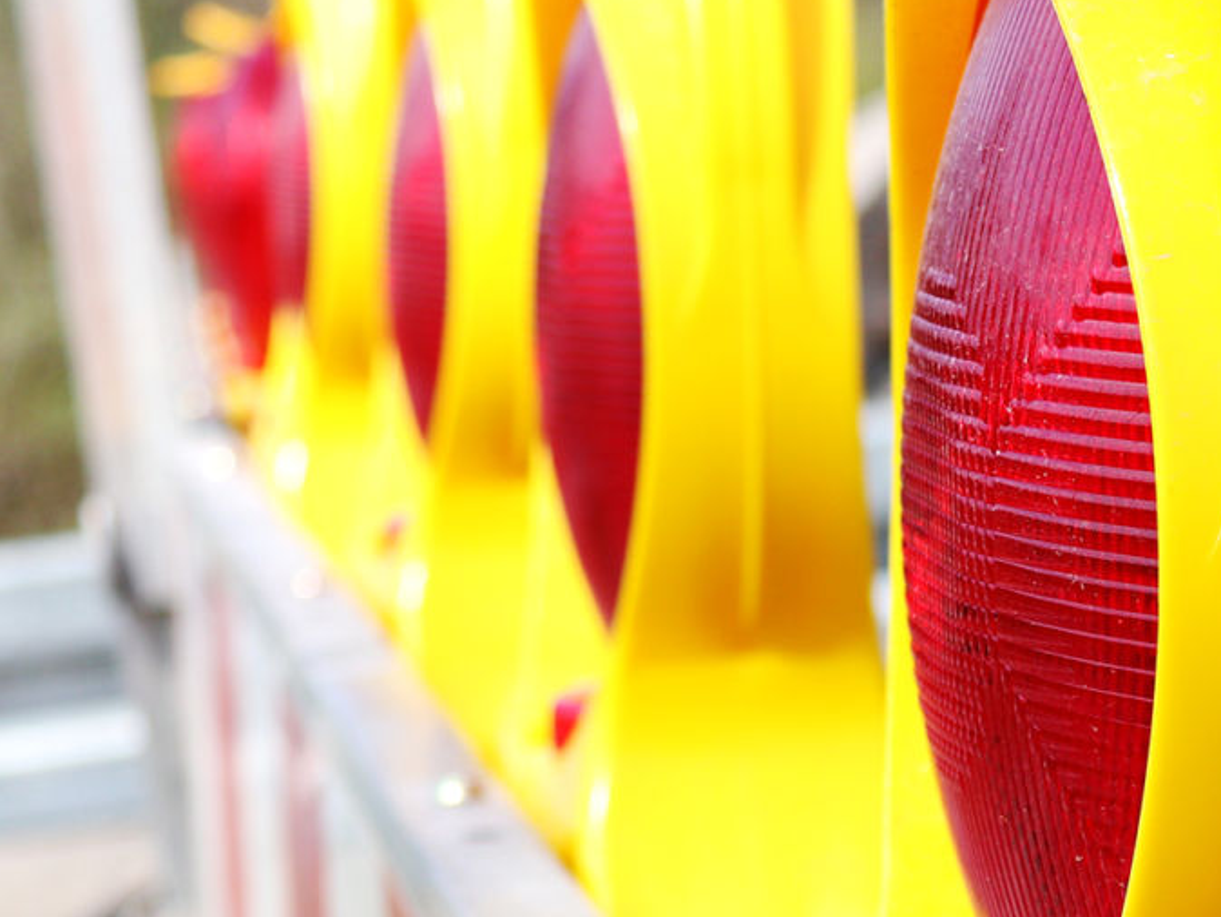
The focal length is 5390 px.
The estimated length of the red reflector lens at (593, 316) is 0.18m.
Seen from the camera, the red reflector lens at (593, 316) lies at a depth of 1.66m.
